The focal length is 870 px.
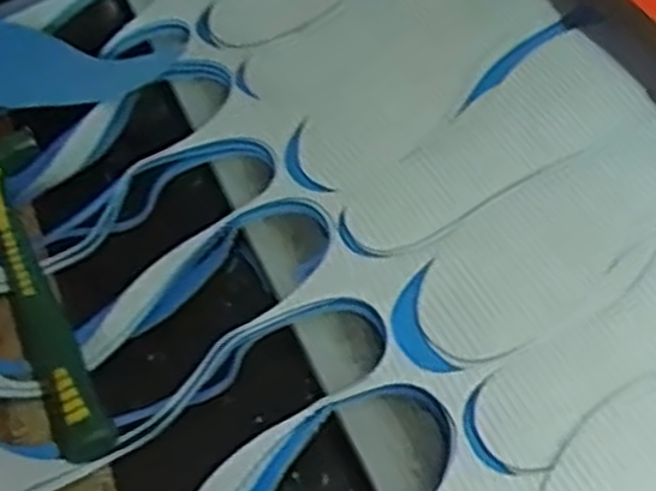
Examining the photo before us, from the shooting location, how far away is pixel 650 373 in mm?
489

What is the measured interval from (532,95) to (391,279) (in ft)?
0.597

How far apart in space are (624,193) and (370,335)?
19.1cm

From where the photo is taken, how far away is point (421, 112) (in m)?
0.634

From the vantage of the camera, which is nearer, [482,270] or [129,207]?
[482,270]

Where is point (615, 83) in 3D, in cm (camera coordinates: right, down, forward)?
(20.4, -11.5, 60.8)

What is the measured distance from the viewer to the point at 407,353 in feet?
1.722

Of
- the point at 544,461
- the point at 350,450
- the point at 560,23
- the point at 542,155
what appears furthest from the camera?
the point at 560,23

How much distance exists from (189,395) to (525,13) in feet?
1.282

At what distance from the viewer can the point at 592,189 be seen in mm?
571

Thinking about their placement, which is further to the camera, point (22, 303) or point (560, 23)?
point (560, 23)

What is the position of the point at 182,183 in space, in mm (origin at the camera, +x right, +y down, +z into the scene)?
(-112, -48, 666)

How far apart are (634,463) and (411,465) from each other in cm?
12.4

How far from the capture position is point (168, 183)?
0.643 metres

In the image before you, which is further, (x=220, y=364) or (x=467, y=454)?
(x=220, y=364)

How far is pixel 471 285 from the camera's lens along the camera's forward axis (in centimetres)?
54.7

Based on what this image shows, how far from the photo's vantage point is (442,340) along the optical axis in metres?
0.528

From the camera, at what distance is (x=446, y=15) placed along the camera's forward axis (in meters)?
0.700

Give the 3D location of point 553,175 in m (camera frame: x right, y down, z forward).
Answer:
(0.151, -0.047, 0.579)

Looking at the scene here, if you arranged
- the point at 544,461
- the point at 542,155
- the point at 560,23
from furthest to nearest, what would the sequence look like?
the point at 560,23, the point at 542,155, the point at 544,461

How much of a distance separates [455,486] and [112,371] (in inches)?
9.72

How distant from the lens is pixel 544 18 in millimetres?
669

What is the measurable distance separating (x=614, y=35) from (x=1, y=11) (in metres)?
0.498
